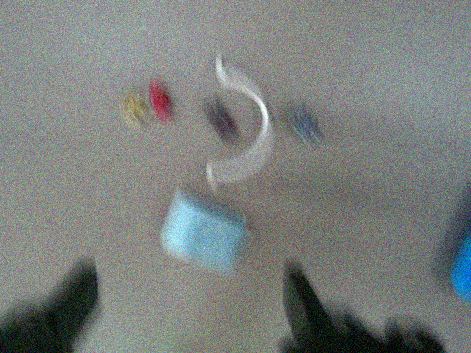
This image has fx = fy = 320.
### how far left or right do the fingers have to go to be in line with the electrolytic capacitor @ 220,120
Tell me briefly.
I'd say 2.5 cm to the right.

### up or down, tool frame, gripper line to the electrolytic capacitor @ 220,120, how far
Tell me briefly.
Estimate: 10.1 cm up.

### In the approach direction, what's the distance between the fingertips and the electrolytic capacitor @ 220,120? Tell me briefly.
36.2 cm.

